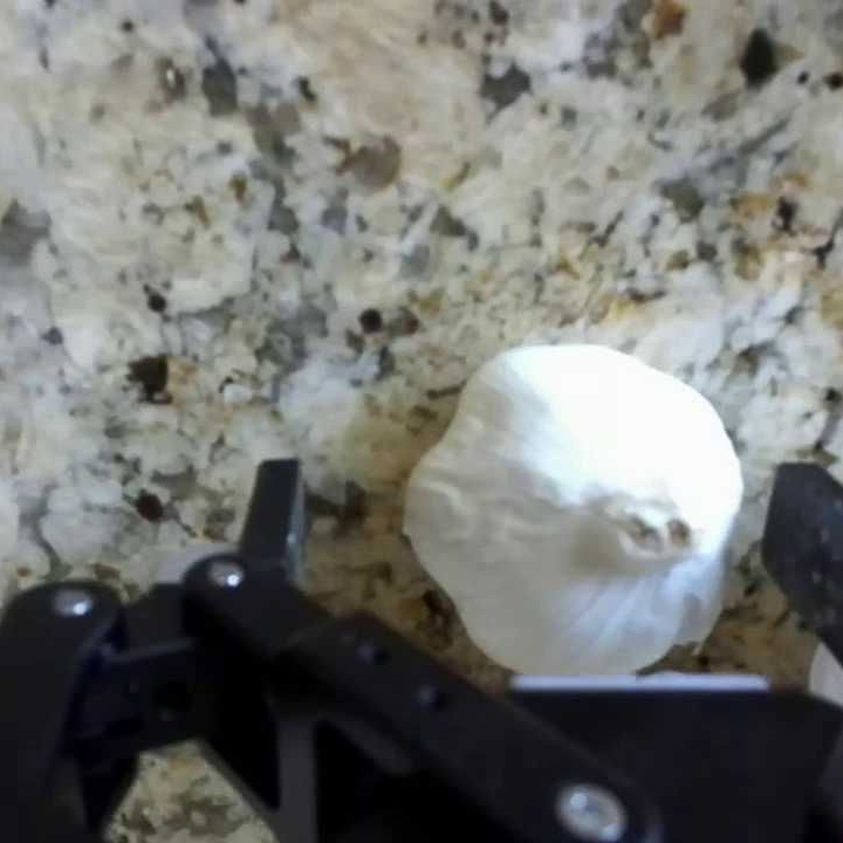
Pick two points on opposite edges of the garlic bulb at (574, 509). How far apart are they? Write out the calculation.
Actual span ≈ 5.5 cm
Opposite edges: (404, 509), (739, 509)
Apparent span = 739 − 404 = 335 px
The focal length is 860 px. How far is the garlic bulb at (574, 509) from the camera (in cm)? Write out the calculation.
Depth = focal length × actual span ÷ apparent span = 860 × 5.5 ÷ 335 = 14.1 cm
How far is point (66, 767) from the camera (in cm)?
8.2
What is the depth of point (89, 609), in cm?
10.5
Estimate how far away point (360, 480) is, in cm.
17.9
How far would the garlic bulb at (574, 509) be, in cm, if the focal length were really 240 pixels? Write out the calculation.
Depth = focal length × actual span ÷ apparent span = 240 × 5.5 ÷ 335 = 3.9 cm
